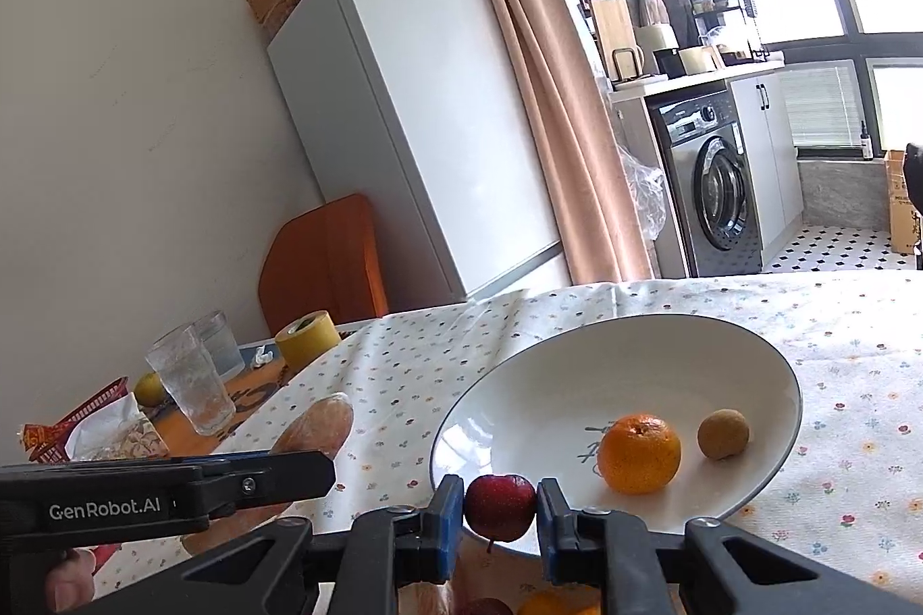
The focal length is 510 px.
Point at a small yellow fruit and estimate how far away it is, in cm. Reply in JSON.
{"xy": [542, 611], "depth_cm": 19.1}
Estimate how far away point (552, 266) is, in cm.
125.5
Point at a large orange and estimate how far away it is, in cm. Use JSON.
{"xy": [640, 452], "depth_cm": 23.4}
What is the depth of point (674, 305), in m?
0.427
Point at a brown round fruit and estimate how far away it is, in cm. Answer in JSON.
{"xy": [722, 434], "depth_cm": 23.8}
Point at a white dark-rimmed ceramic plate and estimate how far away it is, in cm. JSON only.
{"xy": [535, 419], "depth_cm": 33.0}
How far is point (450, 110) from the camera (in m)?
1.006
